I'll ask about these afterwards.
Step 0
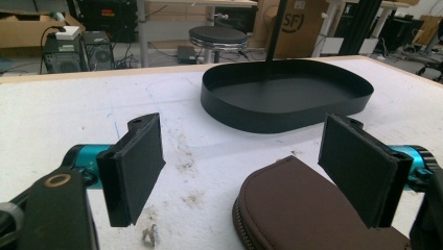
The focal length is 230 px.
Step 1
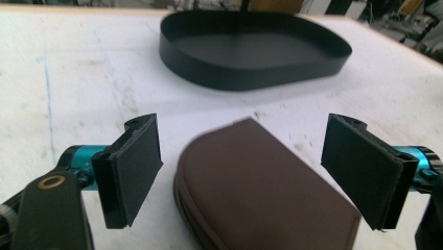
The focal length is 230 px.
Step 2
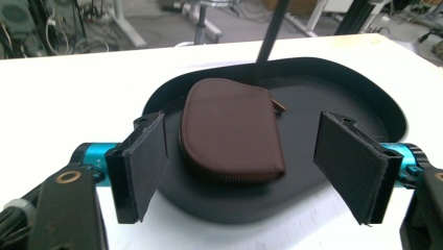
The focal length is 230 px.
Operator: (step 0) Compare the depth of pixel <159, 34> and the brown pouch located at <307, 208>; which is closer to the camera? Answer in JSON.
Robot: {"estimate": "brown pouch located at <307, 208>"}
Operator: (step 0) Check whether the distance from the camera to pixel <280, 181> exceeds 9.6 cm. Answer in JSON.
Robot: {"estimate": true}
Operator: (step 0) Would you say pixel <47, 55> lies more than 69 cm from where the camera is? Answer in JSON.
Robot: {"estimate": true}
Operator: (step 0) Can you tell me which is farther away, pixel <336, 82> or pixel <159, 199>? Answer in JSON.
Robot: {"estimate": "pixel <336, 82>"}
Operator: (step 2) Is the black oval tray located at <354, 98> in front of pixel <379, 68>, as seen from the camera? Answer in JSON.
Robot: {"estimate": true}
